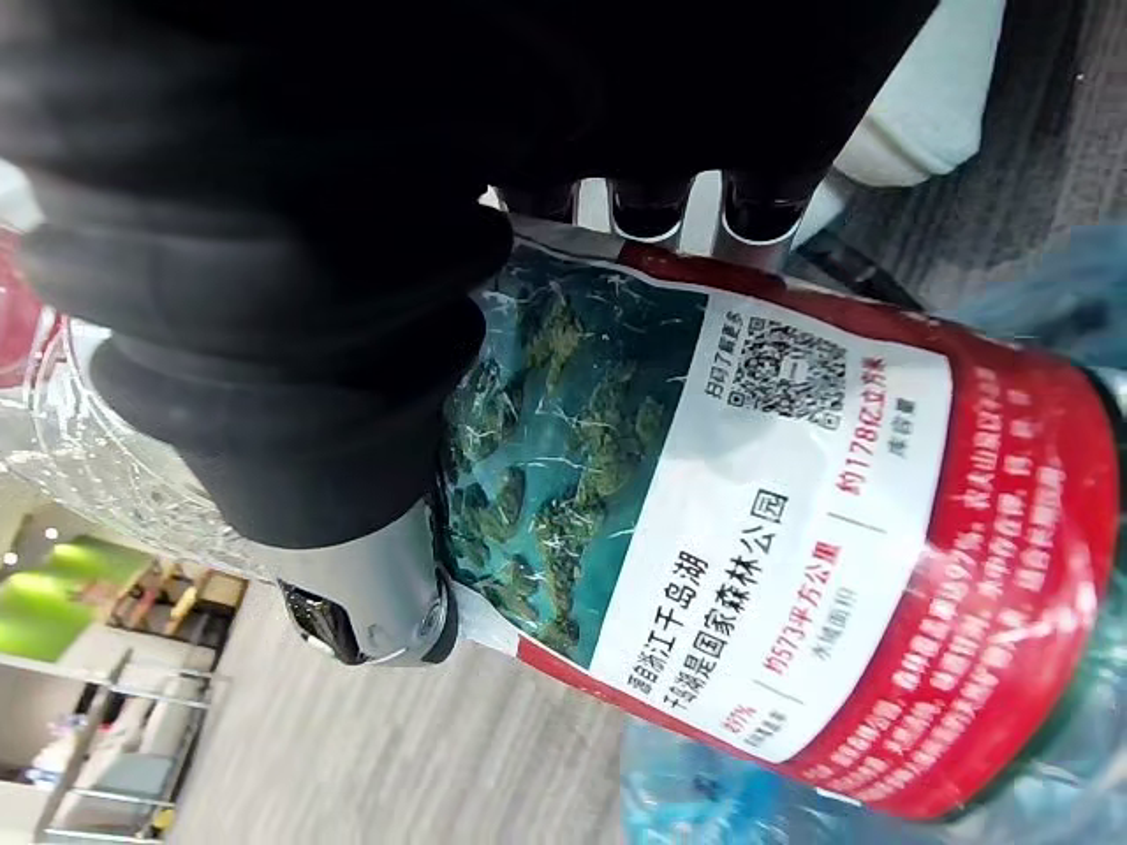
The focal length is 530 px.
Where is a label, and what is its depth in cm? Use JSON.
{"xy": [768, 567], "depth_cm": 7.4}
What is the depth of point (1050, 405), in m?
0.075
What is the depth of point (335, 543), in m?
0.068
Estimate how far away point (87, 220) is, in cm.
4.2
